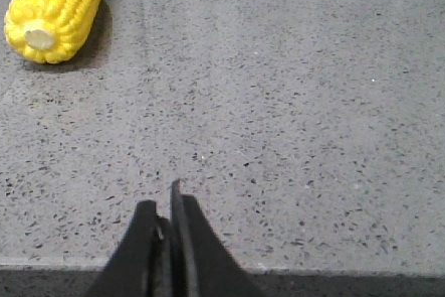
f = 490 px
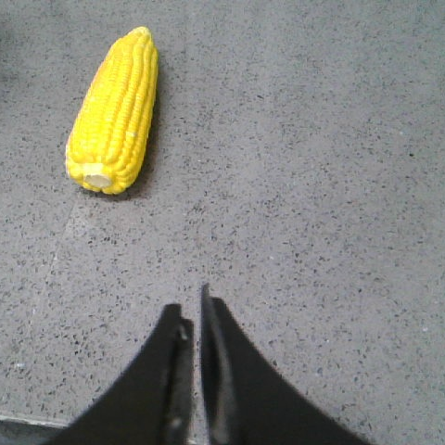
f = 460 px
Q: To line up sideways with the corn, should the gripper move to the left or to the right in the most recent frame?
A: Left.
